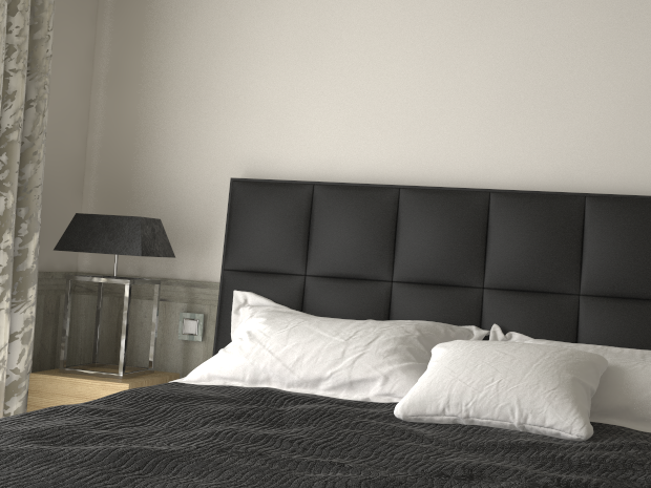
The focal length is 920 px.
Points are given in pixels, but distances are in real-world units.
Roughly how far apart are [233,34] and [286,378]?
1770mm

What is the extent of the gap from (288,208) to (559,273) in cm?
123

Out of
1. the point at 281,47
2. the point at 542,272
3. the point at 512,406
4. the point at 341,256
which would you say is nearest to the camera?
the point at 512,406

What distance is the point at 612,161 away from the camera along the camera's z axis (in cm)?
378

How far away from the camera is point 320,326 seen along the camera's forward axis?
3.61 meters

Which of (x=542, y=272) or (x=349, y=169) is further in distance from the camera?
(x=349, y=169)

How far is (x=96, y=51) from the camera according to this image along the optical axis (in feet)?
15.2

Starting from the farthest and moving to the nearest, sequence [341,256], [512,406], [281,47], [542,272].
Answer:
[281,47]
[341,256]
[542,272]
[512,406]

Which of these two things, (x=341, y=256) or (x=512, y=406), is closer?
(x=512, y=406)

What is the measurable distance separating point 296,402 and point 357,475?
3.50 feet

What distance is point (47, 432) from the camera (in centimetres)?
244

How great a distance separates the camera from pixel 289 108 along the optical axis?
4.27m

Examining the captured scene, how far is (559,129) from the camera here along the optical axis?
3.85 meters

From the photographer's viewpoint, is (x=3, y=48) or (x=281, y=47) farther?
(x=281, y=47)

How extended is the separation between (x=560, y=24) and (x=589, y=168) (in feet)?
2.09

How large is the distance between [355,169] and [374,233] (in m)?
0.35

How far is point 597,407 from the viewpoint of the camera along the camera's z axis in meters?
3.07

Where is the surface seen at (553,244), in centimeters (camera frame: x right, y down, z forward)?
(94, 0, 371)

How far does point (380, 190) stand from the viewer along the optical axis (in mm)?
4006

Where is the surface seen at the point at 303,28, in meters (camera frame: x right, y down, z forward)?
(-0.10, -1.00, 4.26)

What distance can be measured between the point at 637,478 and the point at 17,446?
1509 millimetres

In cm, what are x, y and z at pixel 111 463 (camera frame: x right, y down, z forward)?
(-49, 50, 216)

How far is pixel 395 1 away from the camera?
4.12 m
